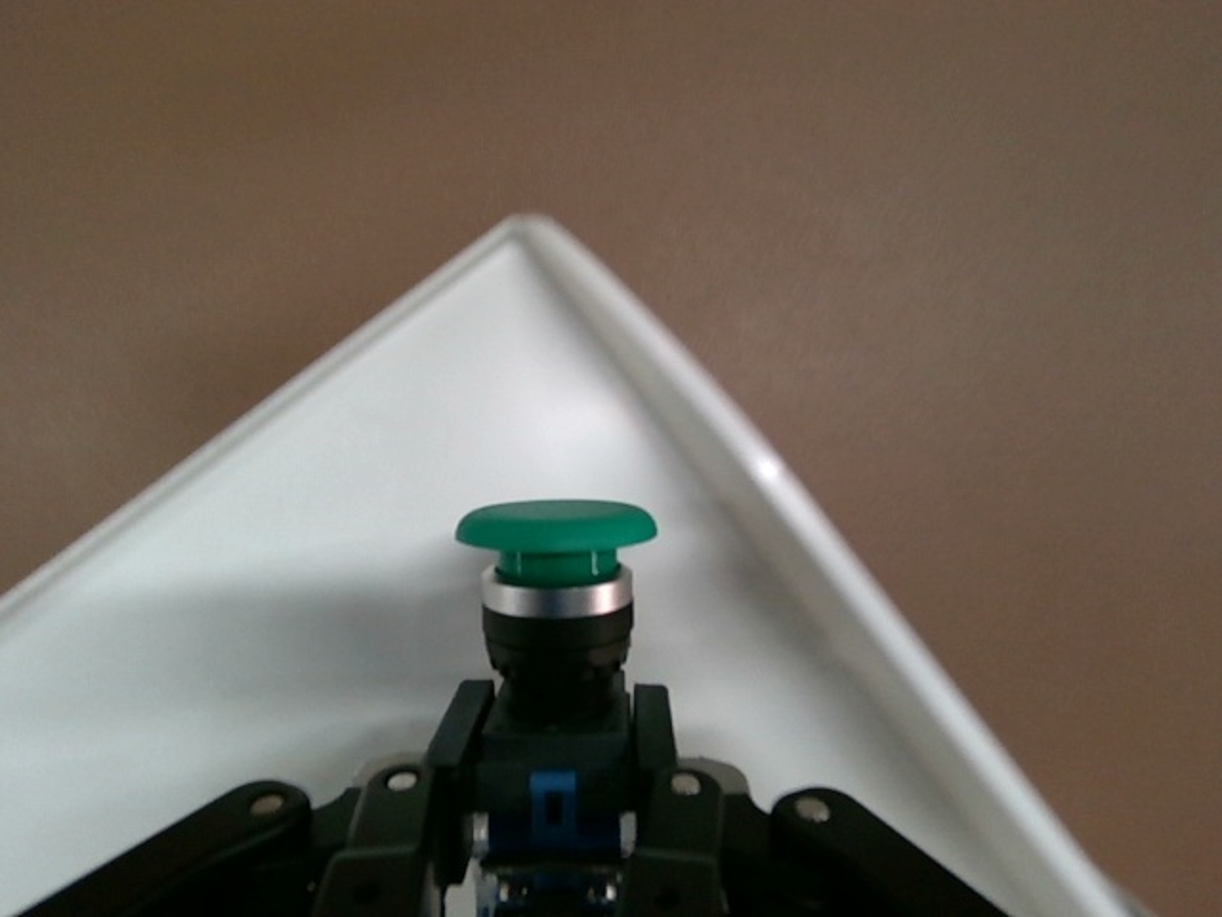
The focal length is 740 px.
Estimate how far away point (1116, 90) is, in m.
0.263
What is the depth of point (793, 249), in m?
0.262
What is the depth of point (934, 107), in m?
0.262
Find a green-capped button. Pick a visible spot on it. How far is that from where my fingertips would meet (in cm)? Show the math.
Where the fingertips would meet: at (567, 730), depth ≈ 16.4 cm
Green-capped button: at (554, 543), depth ≈ 14.5 cm
Ahead = object depth − fingertip depth = 14.5 − 16.4 = -1.9 cm
Right of the fingertips ≈ -0.1 cm
Down from the fingertips ≈ -4.4 cm
Total distance = √(ahead² + right² + down²) = √((-1.9)² + (-0.1)² + (-4.4)²) = 4.8 cm
